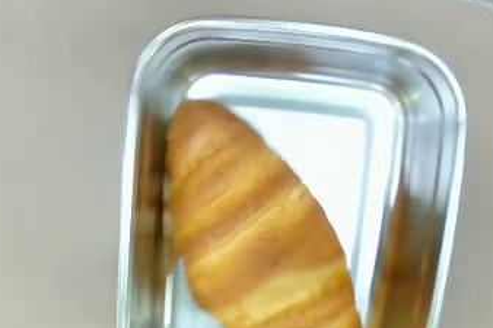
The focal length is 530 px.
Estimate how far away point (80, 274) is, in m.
0.26
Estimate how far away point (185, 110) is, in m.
0.23
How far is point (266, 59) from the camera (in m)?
0.22
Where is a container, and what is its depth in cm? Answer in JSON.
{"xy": [142, 247], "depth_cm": 21.6}
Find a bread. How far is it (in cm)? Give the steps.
Location: (263, 238)
Endpoints: (188, 279), (325, 215)
Span in the image = √((325 - 188)² + (279 - 215)²) = 151 px
Real span ≈ 6.3 cm
Distance from the camera = focal length × real span / span in the image = 530 × 6.3 / 151 = 22.1 cm
